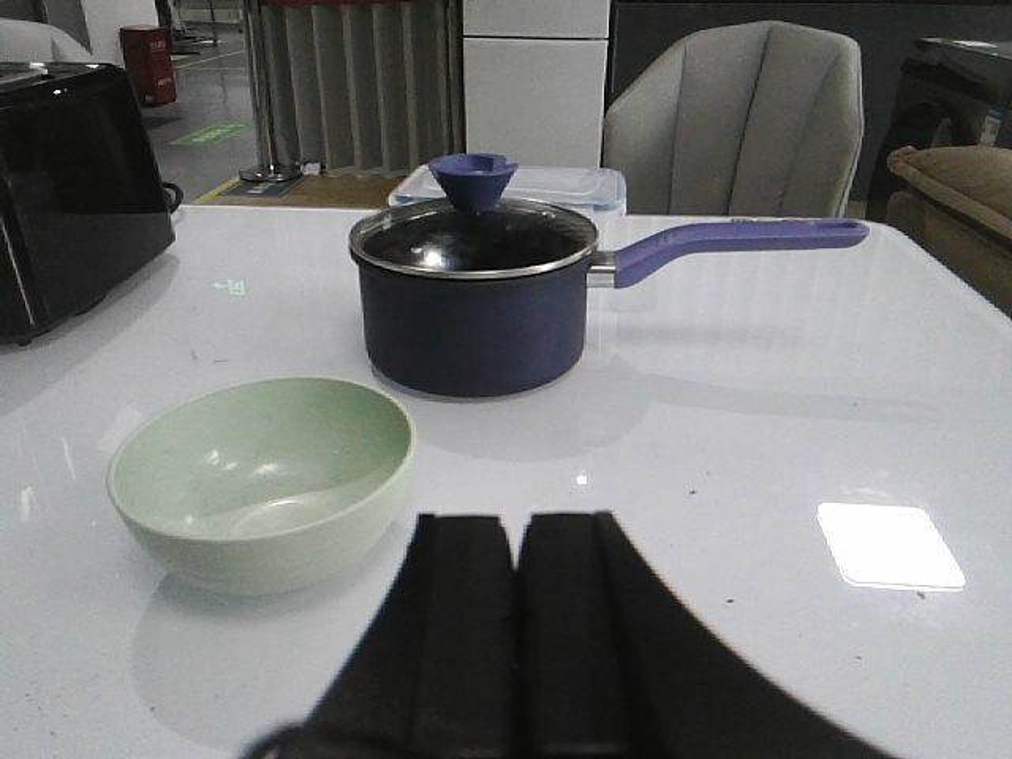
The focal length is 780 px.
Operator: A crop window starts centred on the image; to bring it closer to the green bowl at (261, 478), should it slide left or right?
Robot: left
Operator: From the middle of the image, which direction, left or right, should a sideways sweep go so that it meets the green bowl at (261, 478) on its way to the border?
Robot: left
